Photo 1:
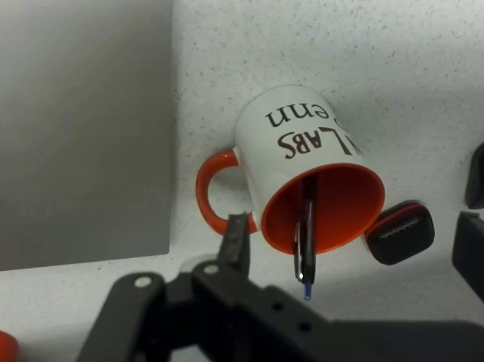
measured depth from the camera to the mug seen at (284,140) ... 0.252m
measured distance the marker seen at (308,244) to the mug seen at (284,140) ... 0.073m
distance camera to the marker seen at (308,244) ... 0.264m
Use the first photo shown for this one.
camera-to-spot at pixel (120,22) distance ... 0.228m
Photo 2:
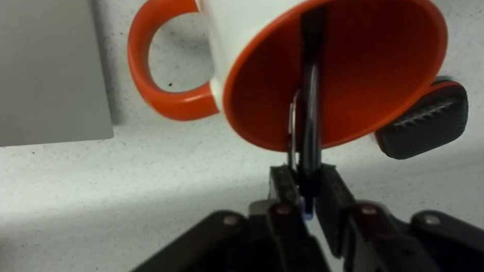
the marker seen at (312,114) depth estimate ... 0.154m
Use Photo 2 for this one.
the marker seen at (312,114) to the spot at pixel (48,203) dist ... 0.287m
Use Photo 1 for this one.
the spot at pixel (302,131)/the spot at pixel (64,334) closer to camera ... the spot at pixel (302,131)
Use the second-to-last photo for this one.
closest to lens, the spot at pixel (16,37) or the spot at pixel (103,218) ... the spot at pixel (16,37)
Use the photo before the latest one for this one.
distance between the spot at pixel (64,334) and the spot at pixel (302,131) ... 0.357m
